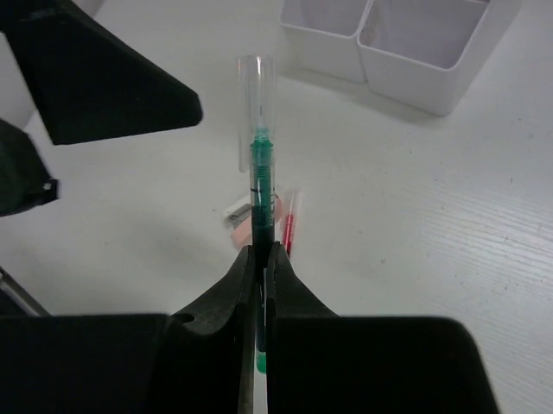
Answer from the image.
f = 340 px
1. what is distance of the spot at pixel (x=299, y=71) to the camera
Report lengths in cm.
The spot at pixel (x=299, y=71) sits about 41.5 cm away.
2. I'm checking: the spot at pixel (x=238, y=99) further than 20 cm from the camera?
yes
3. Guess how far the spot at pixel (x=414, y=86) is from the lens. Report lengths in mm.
I'd say 313 mm.
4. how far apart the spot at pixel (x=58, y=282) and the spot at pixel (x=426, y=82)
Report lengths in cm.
Estimated: 50.3 cm.
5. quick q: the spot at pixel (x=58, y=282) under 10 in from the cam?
no
